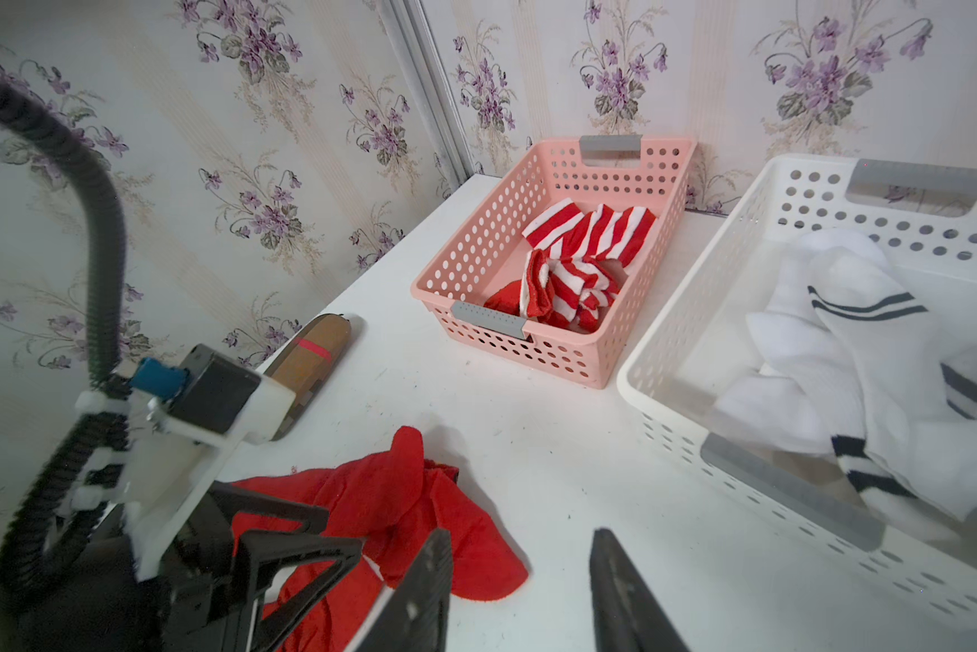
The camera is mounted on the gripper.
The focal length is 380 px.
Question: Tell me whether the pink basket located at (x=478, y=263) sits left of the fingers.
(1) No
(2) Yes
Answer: (2) Yes

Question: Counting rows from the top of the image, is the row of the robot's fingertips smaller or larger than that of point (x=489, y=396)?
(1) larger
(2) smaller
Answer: (1) larger

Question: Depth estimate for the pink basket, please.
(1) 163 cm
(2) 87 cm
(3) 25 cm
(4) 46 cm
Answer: (4) 46 cm

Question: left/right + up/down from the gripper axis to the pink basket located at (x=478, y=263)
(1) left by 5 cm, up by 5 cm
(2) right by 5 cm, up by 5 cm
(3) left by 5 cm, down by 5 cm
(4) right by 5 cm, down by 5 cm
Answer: (3) left by 5 cm, down by 5 cm

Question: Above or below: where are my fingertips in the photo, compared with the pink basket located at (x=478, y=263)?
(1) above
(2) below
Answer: (2) below

